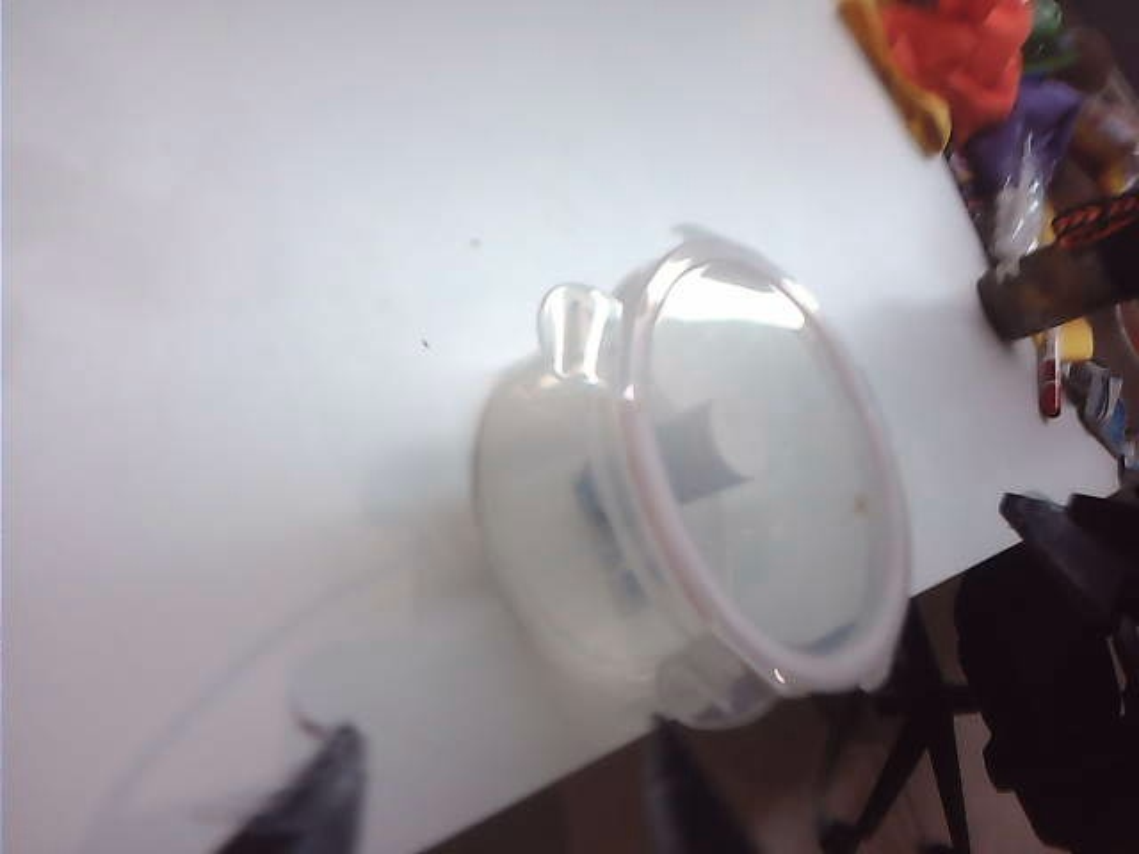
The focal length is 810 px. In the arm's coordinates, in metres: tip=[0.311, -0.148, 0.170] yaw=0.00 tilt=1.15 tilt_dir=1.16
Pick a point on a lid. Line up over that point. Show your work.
Lid: pixel (760, 470)
Spot straight below the gripper: (134, 798)
Gap right in the image ≈ 0.160 m
Gap up in the image ≈ 0.113 m
Image right, in the arm's axes = (cos(yaw), sin(yaw)) = (cos(0.00), sin(0.00)) = (1.000, 0.000)
Image up, in the arm's axes = (-sin(yaw), cos(yaw)) = (0.000, 1.000)
Move = gap right · image right + gap up · image up = 0.160 · (1.000, 0.000) + 0.113 · (0.000, 1.000) = (0.160, 0.113) m
New position = tip + move = (0.311, -0.148) + (0.160, 0.113) = (0.471, -0.035) m
Length of the move = √(0.160² + 0.113²) = 0.196 m
Lined up already (within 0.02 m)? 0.196 ≥ 0.02, so no
